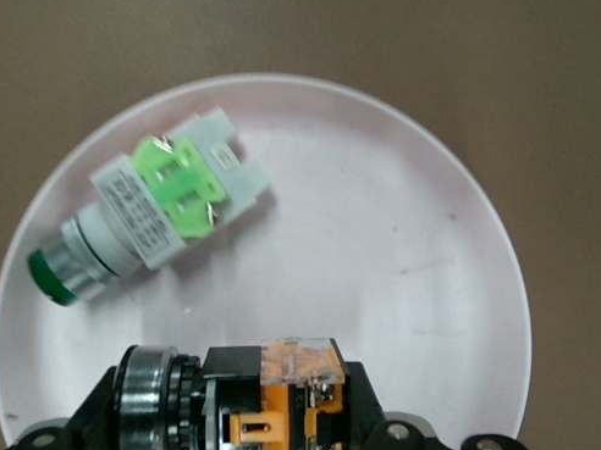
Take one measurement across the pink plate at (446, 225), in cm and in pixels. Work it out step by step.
Actual size: about 17.5 cm
Edge pixels: (4, 258), (517, 262)
Size in the image = sqrt((517 - 4)^2 + (262 - 258)^2) = 513 px
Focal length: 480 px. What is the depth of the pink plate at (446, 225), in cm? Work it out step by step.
Distance from the camera = focal length * actual size / size in the image = 480 * 17.5 / 513 = 16.4 cm
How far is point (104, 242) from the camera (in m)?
0.15
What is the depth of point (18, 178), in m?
0.18
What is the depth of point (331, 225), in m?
0.18
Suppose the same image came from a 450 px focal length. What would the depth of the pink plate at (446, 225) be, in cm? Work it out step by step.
Distance from the camera = focal length * actual size / size in the image = 450 * 17.5 / 513 = 15.4 cm
